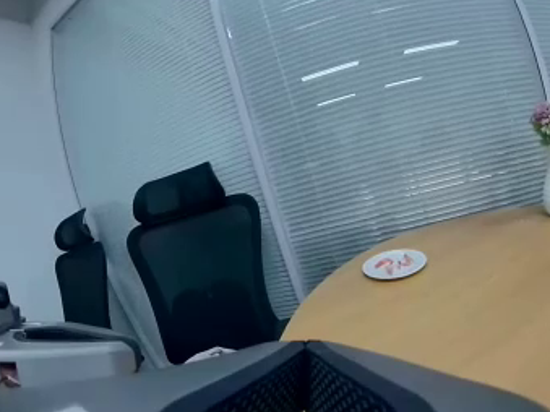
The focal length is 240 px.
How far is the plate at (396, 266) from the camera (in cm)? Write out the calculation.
Physical size ~ 15.0 cm
Opposite edges: (362, 264), (424, 264)
Apparent size = 424 - 362 = 62 px
Distance = focal length * physical size / apparent size = 240 * 15.0 / 62 = 58.1 cm
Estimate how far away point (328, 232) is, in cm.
89.5
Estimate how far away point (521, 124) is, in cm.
65.4
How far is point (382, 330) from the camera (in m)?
0.37
